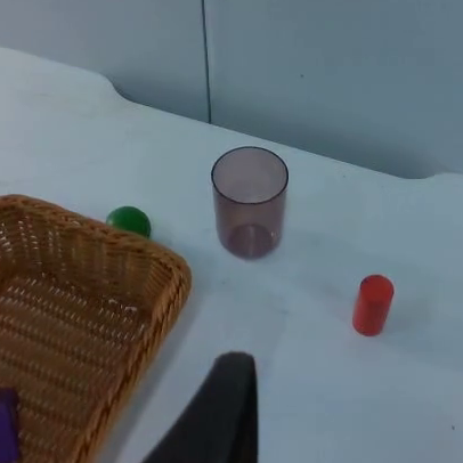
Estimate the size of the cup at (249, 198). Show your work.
Actual span ≈ 11.0 cm
Endpoints: (249, 146), (249, 258)
Span in the image = 258 - 146 = 112 px
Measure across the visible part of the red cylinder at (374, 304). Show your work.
Actual span ≈ 2.9 cm
Endpoints: (356, 300), (389, 309)
Span in the image = √((389 - 356)² + (309 - 300)²) = 34 px
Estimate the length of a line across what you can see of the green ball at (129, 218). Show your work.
Actual span ≈ 3.8 cm
Endpoints: (111, 212), (150, 225)
Span in the image = √((150 - 111)² + (225 - 212)²) = 41 px
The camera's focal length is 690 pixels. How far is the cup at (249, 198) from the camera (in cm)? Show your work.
Depth = focal length · actual span / span in the image = 690 · 11.0 / 112 = 67.8 cm
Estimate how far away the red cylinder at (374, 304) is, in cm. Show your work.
Depth = focal length · actual span / span in the image = 690 · 2.9 / 34 = 58.9 cm
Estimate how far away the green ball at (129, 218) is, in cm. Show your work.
Depth = focal length · actual span / span in the image = 690 · 3.8 / 41 = 64.0 cm
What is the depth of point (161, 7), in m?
0.737
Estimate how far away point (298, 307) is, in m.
0.651
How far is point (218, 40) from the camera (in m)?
0.746
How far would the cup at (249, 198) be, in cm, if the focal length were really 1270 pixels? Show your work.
Depth = focal length · actual span / span in the image = 1270 · 11.0 / 112 = 124.7 cm
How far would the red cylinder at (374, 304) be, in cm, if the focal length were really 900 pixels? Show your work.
Depth = focal length · actual span / span in the image = 900 · 2.9 / 34 = 76.8 cm
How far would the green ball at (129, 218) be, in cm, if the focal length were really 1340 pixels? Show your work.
Depth = focal length · actual span / span in the image = 1340 · 3.8 / 41 = 124.2 cm
